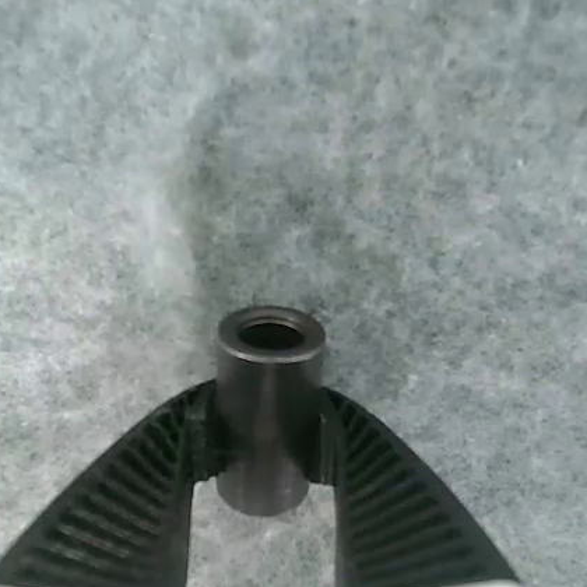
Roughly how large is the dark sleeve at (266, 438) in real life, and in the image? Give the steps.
True span ≈ 4.0 cm
Endpoints: (262, 516), (273, 307)
Span in pixels = √((273 - 262)² + (516 - 307)²) = 209 px
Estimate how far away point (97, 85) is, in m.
0.117
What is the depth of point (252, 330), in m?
0.115
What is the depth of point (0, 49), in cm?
11.6
